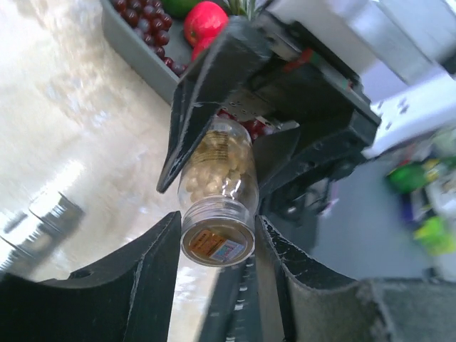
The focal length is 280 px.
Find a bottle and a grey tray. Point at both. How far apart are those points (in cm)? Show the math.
Bottle: at (217, 192), depth ~ 15.4 cm
Grey tray: at (127, 44), depth ~ 36.7 cm
Difference in the image plane ~ 22.5 cm
Depth difference = 36.7 - 15.4 = 21.3 cm
Distance = sqrt(difference in the image plane**2 + depth difference**2) = sqrt(22.5**2 + 21.3**2) = 31.0 cm
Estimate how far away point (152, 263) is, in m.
0.09
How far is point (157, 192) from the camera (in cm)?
35.2
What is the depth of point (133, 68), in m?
0.40
